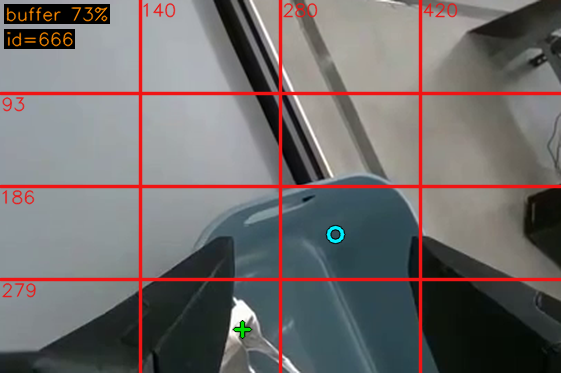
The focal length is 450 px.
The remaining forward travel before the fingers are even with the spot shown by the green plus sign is 4.0 in.
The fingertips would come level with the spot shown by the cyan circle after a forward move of 6.4 in.
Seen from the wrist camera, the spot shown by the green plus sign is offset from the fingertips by 1.4 in to the left.
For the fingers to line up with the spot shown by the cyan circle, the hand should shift 0.7 in to the right.
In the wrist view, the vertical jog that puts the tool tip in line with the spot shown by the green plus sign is 4.1 in down.
